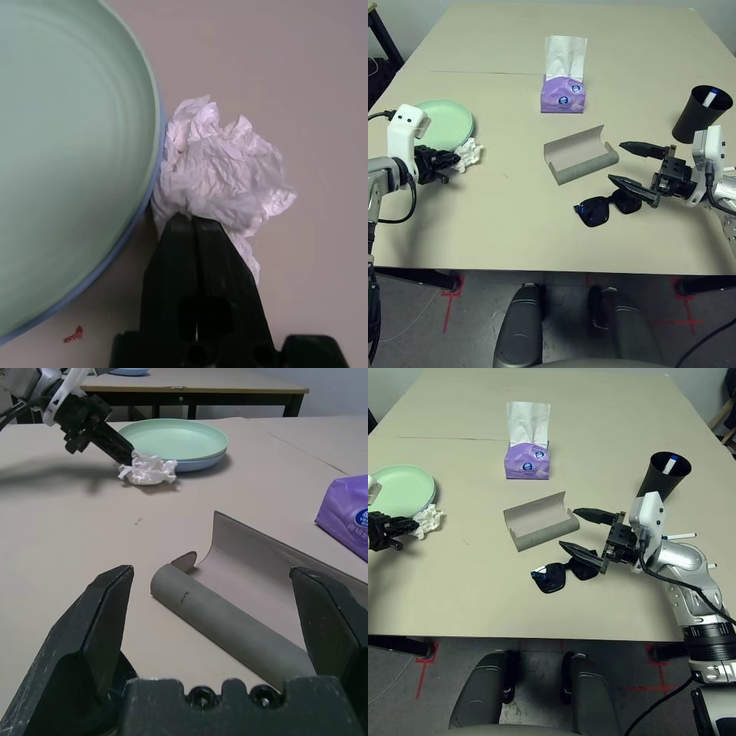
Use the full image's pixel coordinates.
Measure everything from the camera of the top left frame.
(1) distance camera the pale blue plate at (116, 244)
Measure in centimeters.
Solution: Its depth is about 13.1 centimeters.
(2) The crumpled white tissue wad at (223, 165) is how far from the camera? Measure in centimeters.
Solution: I'd say 11.6 centimeters.
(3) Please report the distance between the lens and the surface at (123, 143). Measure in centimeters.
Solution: 14.8 centimeters.
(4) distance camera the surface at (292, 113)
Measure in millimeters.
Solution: Maybe 180 millimeters.
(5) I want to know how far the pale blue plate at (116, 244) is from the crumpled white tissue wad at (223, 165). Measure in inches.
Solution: Straight line: 2.3 inches.
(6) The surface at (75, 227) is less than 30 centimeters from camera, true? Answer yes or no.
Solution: yes
